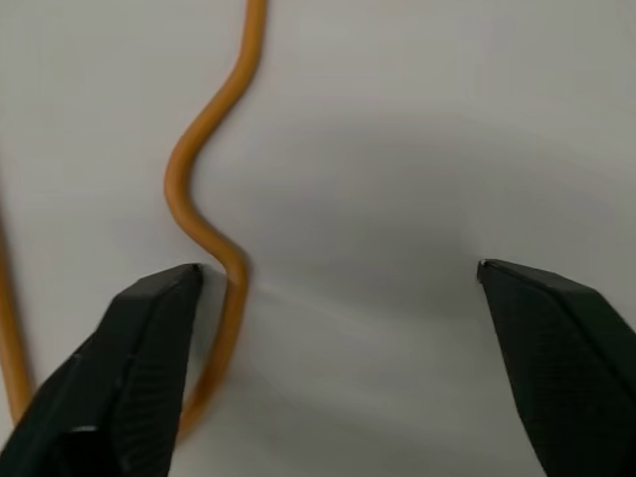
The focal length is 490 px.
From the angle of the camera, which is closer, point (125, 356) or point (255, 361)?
point (125, 356)

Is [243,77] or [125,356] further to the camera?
[243,77]

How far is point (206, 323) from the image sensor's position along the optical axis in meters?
0.11

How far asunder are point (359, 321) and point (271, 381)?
0.078 ft

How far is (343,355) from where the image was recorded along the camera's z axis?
11.0 centimetres

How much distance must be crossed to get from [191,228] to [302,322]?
0.03 metres

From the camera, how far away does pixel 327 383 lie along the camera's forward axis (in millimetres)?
109

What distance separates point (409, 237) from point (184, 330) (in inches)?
2.17

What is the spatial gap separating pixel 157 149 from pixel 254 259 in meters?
0.03

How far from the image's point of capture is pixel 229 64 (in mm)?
113

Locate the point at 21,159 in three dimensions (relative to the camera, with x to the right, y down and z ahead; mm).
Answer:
(-68, -18, 107)

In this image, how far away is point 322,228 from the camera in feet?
0.36

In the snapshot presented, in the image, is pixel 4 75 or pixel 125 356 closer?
pixel 125 356

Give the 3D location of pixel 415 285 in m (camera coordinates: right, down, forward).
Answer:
(0.022, 0.011, 0.112)

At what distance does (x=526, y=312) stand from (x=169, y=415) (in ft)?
0.20

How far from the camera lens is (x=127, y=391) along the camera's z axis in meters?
0.06

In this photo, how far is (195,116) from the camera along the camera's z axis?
4.34 inches

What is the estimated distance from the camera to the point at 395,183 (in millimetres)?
113

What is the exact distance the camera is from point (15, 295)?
10.6 cm

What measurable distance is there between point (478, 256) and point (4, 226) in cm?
10.9

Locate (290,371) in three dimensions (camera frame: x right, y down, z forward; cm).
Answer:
(-0.6, 3.0, 10.8)
